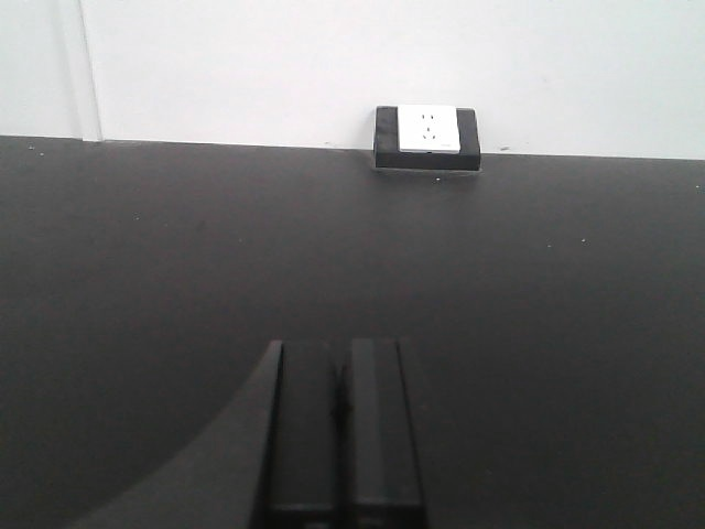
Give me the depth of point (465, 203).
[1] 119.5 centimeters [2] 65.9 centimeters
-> 2
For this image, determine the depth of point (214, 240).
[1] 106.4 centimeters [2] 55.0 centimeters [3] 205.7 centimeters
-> 2
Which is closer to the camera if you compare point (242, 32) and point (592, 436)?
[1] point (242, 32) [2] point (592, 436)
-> 2
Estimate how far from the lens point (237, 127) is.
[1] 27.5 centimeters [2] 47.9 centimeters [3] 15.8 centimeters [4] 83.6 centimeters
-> 4
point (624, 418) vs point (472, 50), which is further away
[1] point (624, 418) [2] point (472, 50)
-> 2
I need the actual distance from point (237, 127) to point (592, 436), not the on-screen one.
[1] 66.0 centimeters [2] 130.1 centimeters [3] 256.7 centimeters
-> 1
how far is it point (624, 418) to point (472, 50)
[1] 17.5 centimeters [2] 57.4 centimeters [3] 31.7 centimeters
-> 2
